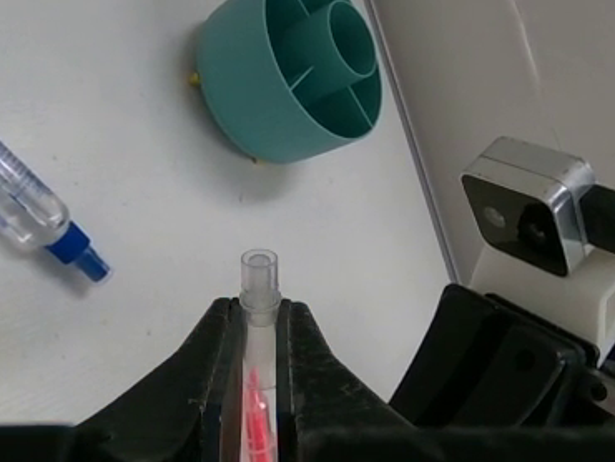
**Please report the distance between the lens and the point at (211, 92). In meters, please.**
0.507 m

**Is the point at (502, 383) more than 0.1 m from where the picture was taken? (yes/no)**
Yes

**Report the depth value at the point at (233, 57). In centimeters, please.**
48.4 cm

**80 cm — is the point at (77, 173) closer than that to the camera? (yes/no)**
Yes

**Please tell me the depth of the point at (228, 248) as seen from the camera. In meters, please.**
0.517 m

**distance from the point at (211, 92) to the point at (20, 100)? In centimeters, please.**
14.9 cm

